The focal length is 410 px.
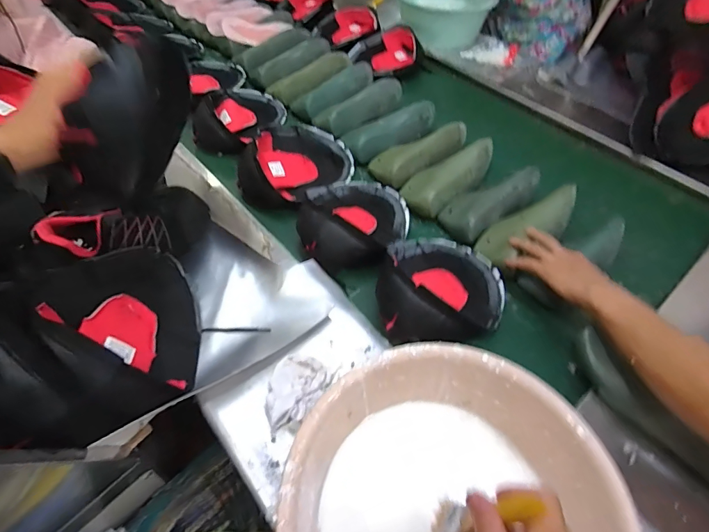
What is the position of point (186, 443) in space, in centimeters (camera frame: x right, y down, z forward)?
(-28.4, 30.2, 69.8)

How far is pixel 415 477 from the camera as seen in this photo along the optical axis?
1.633 feet

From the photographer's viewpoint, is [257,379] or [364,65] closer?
[257,379]

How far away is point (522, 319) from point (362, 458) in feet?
1.18

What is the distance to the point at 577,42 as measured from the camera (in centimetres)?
133.3

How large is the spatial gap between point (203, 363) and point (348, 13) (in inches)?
49.27

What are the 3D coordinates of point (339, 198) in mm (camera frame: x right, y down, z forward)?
(-30, -133, 816)

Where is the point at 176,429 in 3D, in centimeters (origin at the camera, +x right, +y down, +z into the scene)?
(-30.2, 27.7, 69.8)

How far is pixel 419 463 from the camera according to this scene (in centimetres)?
50.4

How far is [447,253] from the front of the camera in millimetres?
725

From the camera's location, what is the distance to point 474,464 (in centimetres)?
48.1

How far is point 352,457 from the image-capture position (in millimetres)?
520

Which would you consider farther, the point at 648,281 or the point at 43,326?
the point at 648,281

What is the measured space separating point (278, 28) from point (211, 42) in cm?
21.6

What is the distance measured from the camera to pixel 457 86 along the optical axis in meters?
1.21

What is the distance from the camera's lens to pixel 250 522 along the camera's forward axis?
0.54 meters

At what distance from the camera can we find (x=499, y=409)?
0.48 metres

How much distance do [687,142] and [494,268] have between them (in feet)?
1.96

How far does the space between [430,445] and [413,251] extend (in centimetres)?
31.2

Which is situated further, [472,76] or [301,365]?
[472,76]

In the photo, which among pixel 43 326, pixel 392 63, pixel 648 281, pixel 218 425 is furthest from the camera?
pixel 392 63

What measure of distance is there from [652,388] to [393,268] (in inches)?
13.37

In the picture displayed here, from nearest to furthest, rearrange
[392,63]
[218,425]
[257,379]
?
[218,425]
[257,379]
[392,63]
